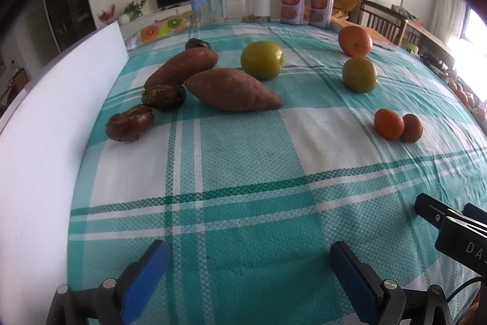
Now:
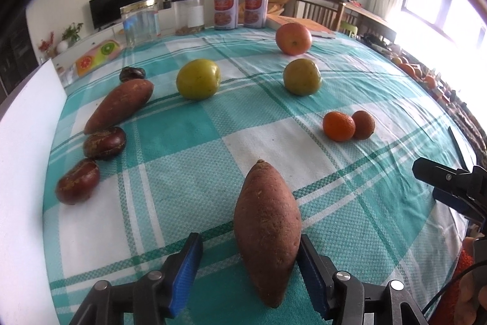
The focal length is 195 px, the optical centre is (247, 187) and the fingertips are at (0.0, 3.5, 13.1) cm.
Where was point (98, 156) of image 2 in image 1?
[156, 104]
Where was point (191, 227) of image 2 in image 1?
[233, 179]
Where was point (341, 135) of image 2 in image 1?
[390, 132]
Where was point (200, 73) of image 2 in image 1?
[265, 53]
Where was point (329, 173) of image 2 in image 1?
[374, 162]
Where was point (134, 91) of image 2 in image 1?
[201, 57]
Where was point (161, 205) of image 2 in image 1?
[208, 155]
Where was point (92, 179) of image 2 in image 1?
[146, 120]
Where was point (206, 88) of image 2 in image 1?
[268, 67]
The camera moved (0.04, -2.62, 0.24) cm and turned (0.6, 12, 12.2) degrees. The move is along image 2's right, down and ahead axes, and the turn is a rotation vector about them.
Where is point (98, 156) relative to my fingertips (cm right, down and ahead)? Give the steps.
In image 1: (156, 104)
Lens distortion: too large to triangulate
Depth ~ 13.2 cm
Right of the camera ~ -13.0 cm
Down from the camera ~ -2.7 cm
From the fingertips = (right, down, depth) - fingertips = (-13.0, -2.7, 13.2) - (0.0, 3.5, 13.1) = (-13.0, -6.2, 0.1) cm
Between the fingers? no
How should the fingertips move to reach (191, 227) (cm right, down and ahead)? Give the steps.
In image 1: (233, 179)
Lens distortion: small
With the camera's turn undone = (233, 179) rotated by (-0.6, -12, -12.2) degrees = (190, 188)
Parallax in y = 188 - 227 = -39 px
Pixels from centre = 188 - 187 = 1 px
Depth = (focal length * move down - pixels from centre * move ahead) / parallax = (195 * (-2.62) - 1 * 0.24) / (-39) = (-510.9 - 0.24) / (-39) = -511.14 / (-39) = 13.1 cm
Right of the camera ~ -3.9 cm
Down from the camera ~ 2.8 cm
From the fingertips = (right, down, depth) - fingertips = (-3.9, 2.8, 13.1) - (0.0, 3.5, 13.1) = (-3.9, -0.7, 0.0) cm
Between the fingers? maybe
